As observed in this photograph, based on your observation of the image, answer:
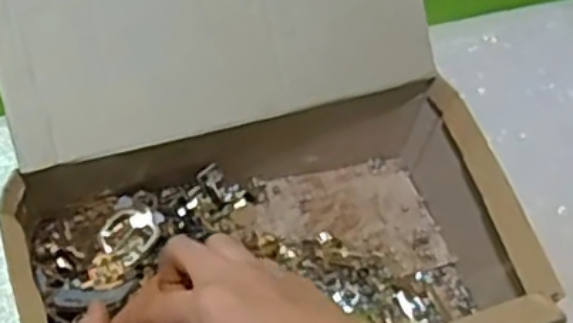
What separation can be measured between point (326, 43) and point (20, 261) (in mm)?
274

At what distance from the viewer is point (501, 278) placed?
0.626 metres

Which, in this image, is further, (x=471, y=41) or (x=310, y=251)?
(x=471, y=41)

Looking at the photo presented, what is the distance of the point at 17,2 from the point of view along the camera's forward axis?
55.9 cm

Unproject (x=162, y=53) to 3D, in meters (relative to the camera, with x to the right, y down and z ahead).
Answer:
(-0.090, -0.079, 0.608)

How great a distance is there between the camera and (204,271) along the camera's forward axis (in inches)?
17.65

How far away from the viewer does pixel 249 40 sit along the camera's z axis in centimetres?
62.6

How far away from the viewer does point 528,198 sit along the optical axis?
2.418 feet

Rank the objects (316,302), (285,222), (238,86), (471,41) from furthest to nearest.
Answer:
(471,41) > (285,222) > (238,86) > (316,302)

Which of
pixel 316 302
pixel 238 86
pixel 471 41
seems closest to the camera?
pixel 316 302

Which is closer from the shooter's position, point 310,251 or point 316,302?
point 316,302

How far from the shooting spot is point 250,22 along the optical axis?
0.625 m

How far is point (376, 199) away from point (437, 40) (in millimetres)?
201

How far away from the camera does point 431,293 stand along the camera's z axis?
65.8 cm

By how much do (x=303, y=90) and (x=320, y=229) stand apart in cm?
12.1

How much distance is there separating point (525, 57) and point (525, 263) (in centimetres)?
30.9

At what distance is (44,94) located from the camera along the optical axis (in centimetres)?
56.5

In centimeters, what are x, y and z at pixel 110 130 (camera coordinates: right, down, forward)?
(-12.3, -2.2, 58.4)

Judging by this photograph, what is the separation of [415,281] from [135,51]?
269mm

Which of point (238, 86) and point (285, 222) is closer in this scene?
point (238, 86)

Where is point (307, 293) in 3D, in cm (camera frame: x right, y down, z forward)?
(0.9, 6.6, 43.5)

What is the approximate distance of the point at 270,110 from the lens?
0.621 meters

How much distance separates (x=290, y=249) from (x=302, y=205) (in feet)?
0.178
